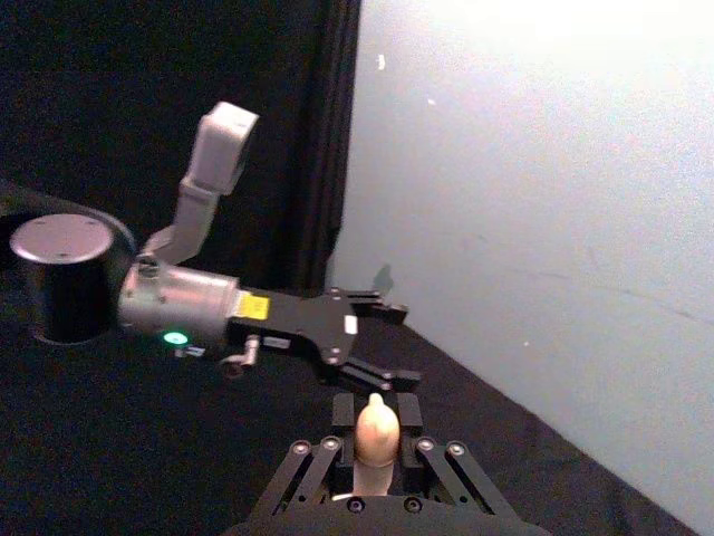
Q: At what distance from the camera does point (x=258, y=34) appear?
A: approximately 853 mm
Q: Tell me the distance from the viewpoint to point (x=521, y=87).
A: approximately 551 mm
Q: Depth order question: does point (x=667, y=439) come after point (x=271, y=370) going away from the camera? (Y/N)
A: N
